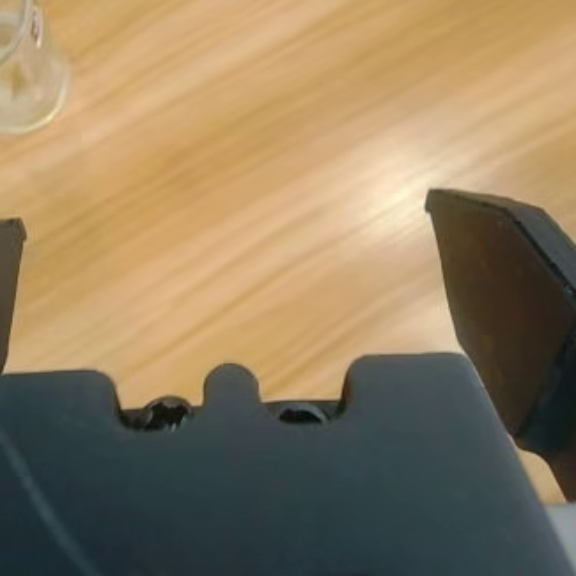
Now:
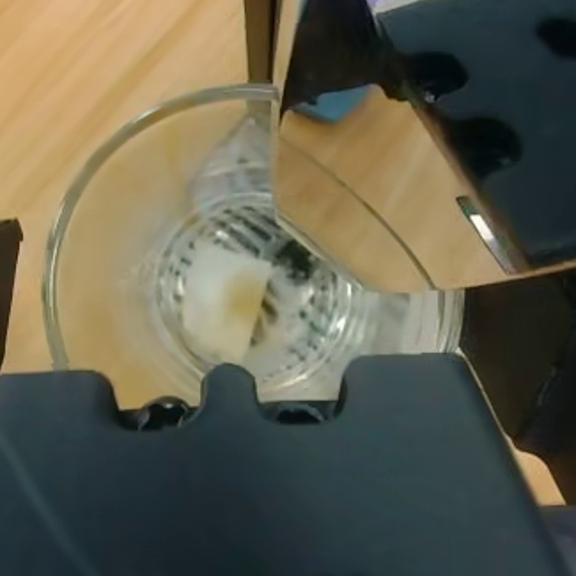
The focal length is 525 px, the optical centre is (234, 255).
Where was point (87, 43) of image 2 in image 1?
out of view
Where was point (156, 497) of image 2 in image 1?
on the gripper
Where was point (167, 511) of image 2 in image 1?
on the gripper
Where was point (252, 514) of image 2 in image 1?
on the gripper
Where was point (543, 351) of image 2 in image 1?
on the gripper
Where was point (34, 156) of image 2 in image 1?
out of view
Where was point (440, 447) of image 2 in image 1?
on the gripper
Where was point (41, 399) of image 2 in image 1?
on the gripper
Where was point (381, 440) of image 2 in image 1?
on the gripper
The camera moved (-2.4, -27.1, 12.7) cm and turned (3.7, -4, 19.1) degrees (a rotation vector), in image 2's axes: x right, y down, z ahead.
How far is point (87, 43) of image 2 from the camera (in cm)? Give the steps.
In image 1: out of view, so can't triangulate
Depth by eye ≈ 20.6 cm
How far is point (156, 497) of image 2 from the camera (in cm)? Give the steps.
In image 1: it moves with the camera, so can't triangulate
Depth by eye ≈ 4.7 cm
